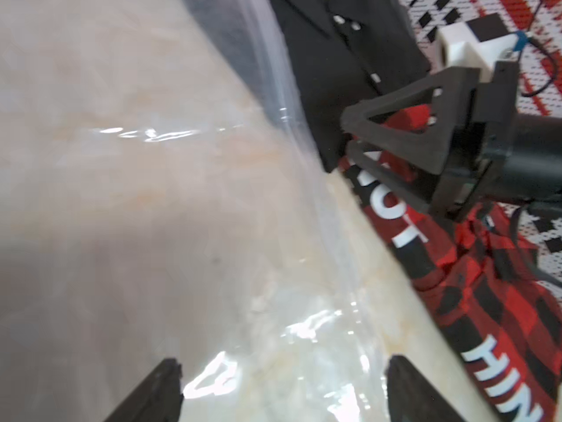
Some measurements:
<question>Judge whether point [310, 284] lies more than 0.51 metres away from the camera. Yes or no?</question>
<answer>No.</answer>
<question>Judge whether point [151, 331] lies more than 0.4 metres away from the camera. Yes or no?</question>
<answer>No.</answer>
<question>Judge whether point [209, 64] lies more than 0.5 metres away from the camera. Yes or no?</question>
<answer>No.</answer>
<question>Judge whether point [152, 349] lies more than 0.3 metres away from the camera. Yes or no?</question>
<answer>No.</answer>
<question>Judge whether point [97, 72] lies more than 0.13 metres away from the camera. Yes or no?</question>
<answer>Yes.</answer>
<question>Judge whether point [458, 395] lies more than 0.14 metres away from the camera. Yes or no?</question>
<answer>Yes.</answer>
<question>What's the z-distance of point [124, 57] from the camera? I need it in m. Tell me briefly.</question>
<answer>About 0.218 metres.</answer>
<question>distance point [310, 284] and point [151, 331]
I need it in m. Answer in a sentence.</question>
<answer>They're about 0.115 metres apart.</answer>
